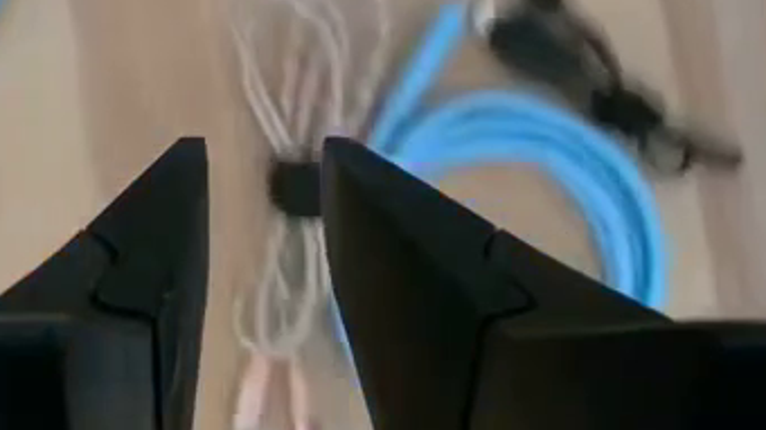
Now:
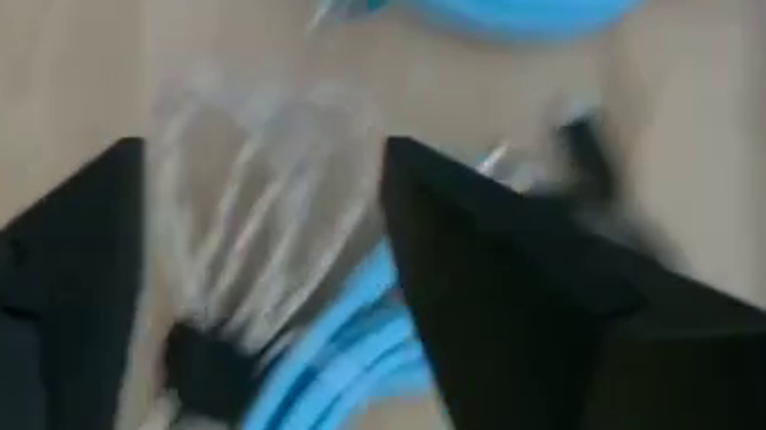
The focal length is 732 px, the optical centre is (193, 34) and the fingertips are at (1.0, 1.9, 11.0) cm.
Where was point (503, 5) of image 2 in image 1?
out of view
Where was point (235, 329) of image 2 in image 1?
[315, 154]
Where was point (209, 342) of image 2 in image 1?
[299, 166]
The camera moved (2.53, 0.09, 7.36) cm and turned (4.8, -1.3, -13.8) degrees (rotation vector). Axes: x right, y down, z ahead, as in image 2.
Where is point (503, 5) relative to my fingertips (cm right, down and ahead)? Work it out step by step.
In image 1: out of view, so can't triangulate
Depth ≈ 20.1 cm
Right of the camera = (x - centre x) · depth / focal length = (503 - 193) · 20.1 / 732 = 8.5 cm
Down from the camera = (y - centre y) · depth / focal length = (5 - 34) · 20.1 / 732 = -0.8 cm
From the fingertips = (right, down, depth) - fingertips = (8.5, -0.8, 20.1) - (1.0, 1.9, 11.0) = (7.5, -2.7, 9.1) cm
Would closing now pinch that exact spot? no
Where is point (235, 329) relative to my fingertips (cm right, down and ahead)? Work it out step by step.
In image 1: (315, 154)
Lens distortion: small
With the camera's turn undone = (315, 154) rotated by (-4.8, 1.3, 13.8) degrees = (294, 246)
Parallax in y = 246 - 329 = -83 px
Pixels from centre = 246 - 34 = 212 px
Depth = (focal length · move down - pixels from centre · move ahead) / parallax = (732 · 0.09 - 212 · 7.36) / (-83) = (65.88 - 1560.32) / (-83) = -1494.44 / (-83) = 18.0 cm
Right of the camera = (x - centre x) · depth / focal length = (235 - 193) · 18.0 / 732 = 1.0 cm
Down from the camera = (y - centre y) · depth / focal length = (329 - 34) · 18.0 / 732 = 7.3 cm
From the fingertips = (right, down, depth) - fingertips = (1.0, 7.3, 18.0) - (1.0, 1.9, 11.0) = (0.0, 5.4, 7.0) cm
Would closing now pinch that exact spot? no
